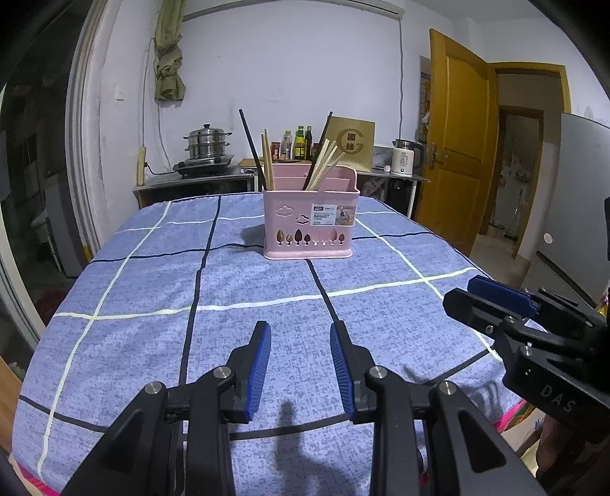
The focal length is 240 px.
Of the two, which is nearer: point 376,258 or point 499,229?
point 376,258

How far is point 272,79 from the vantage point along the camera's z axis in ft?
4.161

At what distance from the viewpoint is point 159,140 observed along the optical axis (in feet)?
4.130

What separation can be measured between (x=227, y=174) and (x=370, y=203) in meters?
0.864

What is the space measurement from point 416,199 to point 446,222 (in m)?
0.397

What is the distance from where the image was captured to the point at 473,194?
59.77 inches

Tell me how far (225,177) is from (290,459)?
50.41 inches

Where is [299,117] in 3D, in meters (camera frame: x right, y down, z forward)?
(-0.019, -1.077, 1.447)

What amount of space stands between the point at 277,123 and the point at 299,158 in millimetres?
314

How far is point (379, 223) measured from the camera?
53.3cm

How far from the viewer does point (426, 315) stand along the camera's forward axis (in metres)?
0.263

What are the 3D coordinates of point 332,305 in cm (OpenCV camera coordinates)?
(3.7, 4.7, 27.8)

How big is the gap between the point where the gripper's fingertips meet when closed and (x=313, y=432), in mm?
94

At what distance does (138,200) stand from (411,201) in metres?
1.740

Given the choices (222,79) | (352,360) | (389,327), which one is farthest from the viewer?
(222,79)

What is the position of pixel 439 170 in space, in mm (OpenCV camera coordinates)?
(981, -687, 1364)

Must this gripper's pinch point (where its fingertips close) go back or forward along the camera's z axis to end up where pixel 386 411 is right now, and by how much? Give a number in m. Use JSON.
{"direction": "back", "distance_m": 0.073}

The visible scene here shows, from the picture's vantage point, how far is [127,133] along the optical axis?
0.864 meters

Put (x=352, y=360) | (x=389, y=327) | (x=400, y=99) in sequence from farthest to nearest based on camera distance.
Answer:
(x=400, y=99)
(x=389, y=327)
(x=352, y=360)

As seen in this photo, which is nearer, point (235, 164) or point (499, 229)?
point (235, 164)

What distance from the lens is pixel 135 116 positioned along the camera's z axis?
2.918ft

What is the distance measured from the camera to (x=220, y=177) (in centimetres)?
116.1

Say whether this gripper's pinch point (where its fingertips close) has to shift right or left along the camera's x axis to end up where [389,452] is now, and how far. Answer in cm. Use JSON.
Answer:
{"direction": "right", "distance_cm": 2.3}

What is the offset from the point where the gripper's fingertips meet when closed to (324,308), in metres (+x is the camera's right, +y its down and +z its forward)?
(0.027, 0.015, 0.142)

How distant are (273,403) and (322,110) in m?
1.790

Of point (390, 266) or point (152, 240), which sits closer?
point (390, 266)

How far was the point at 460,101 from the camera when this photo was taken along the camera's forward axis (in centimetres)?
108.7
